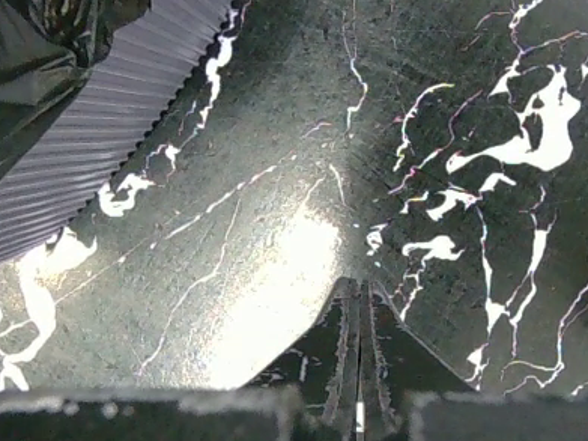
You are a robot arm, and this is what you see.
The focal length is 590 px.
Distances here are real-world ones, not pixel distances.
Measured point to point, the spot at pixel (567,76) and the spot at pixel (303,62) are 4.1 inches apart.
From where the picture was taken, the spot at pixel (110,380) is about 10.3 inches away.
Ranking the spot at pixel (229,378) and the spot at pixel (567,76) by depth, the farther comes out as the spot at pixel (229,378).
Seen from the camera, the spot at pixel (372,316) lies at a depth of 4.5 inches.
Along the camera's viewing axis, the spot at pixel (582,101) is 8.5 inches out.
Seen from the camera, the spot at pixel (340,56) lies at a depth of 9.0 inches.
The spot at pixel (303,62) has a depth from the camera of 9.1 inches.
